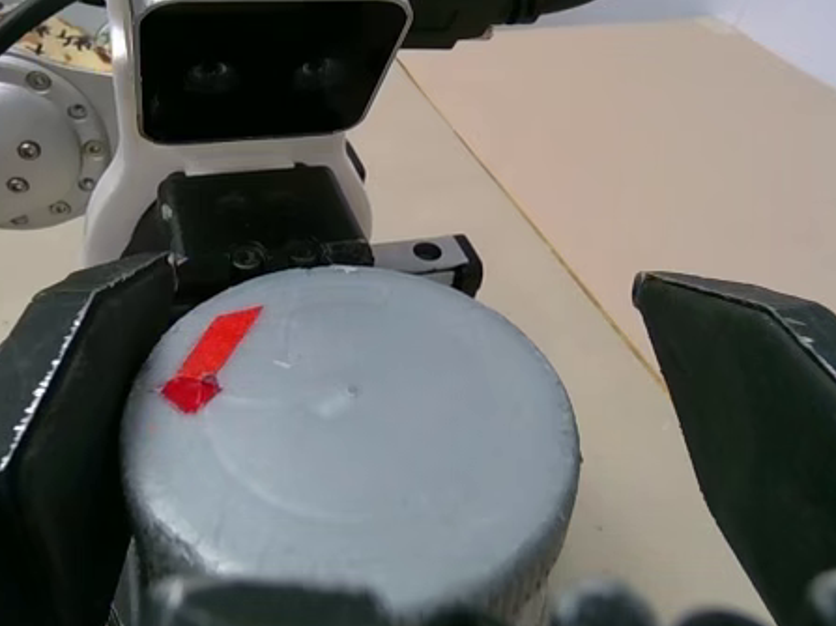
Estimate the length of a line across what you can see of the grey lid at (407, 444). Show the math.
Real size ≈ 4.6 cm
Edges: (128, 402), (577, 471)
Size in the image = √((577 − 128)² + (471 − 402)²) = 454 px
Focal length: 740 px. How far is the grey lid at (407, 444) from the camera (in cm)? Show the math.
Depth = focal length × real size ÷ size in the image = 740 × 4.6 ÷ 454 = 7.5 cm
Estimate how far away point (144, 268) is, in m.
0.08
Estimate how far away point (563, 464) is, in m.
0.07
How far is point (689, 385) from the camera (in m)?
0.09
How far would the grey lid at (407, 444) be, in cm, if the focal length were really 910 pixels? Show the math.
Depth = focal length × real size ÷ size in the image = 910 × 4.6 ÷ 454 = 9.2 cm
